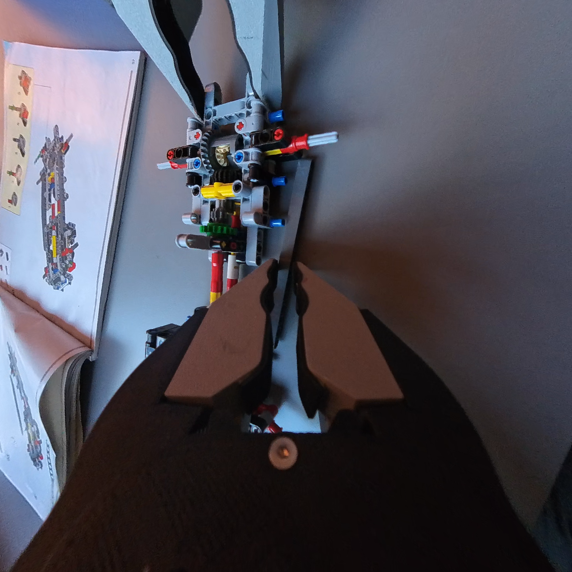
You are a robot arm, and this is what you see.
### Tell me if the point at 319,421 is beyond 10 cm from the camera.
yes

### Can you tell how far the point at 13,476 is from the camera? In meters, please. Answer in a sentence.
The point at 13,476 sits 0.321 m from the camera.

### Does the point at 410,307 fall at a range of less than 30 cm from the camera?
yes

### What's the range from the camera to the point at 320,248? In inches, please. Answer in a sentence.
From the viewpoint of this photo, the point at 320,248 is 5.9 in away.

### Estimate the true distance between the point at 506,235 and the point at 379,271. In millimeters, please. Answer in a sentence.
Going straight from the point at 506,235 to the point at 379,271 covers 59 mm.

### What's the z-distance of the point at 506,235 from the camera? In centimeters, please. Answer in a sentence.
Measured from the camera, the point at 506,235 is 11.5 cm away.

